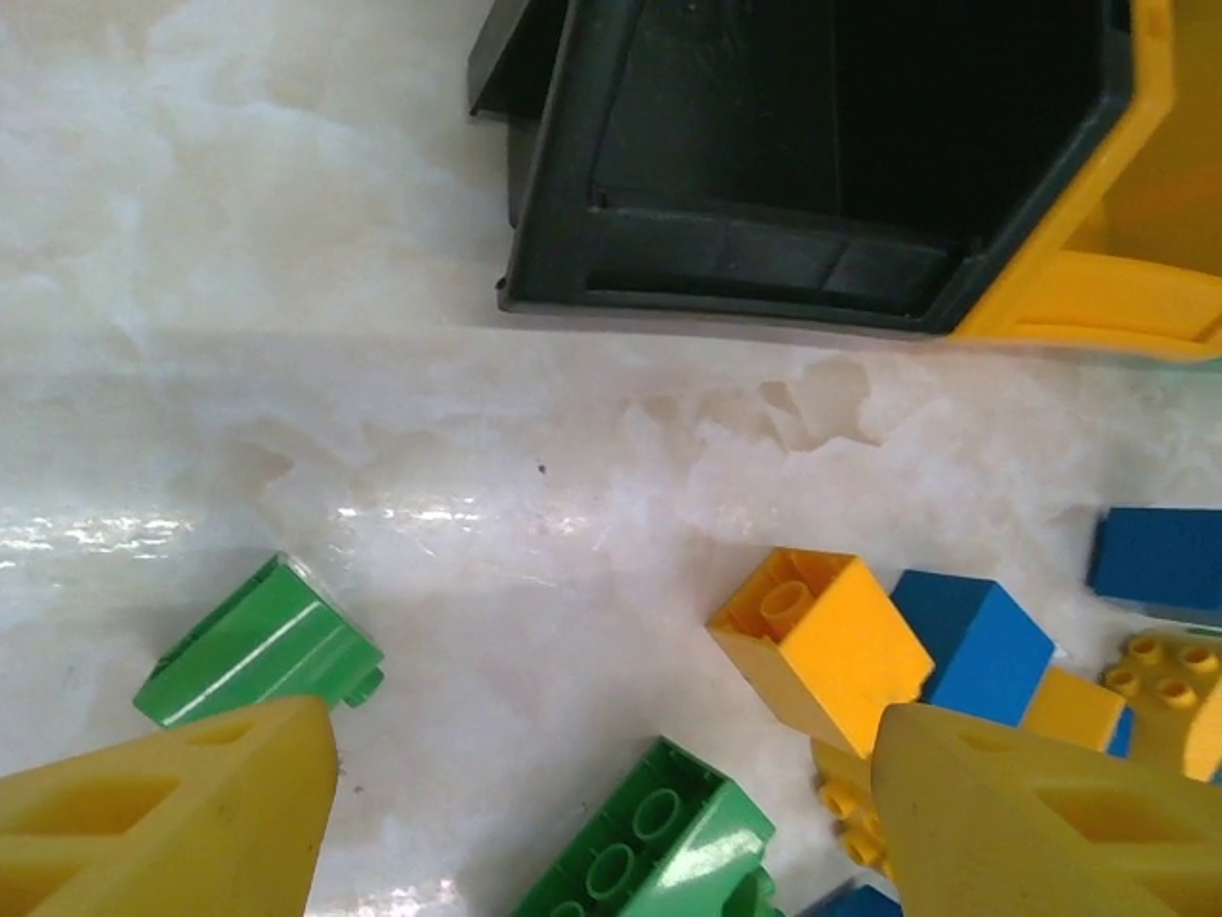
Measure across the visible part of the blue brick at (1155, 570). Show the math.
Real size ≈ 3.1 cm
Edge pixels: (1155, 509), (1155, 604)
Size in the image = 604 - 509 = 95 px
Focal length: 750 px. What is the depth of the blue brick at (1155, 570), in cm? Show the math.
Depth = focal length * real size / size in the image = 750 * 3.1 / 95 = 24.5 cm
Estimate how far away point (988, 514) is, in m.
0.243
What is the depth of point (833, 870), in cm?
21.3
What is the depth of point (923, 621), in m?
0.207
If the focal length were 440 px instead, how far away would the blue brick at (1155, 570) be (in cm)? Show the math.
Depth = focal length * real size / size in the image = 440 * 3.1 / 95 = 14.4 cm
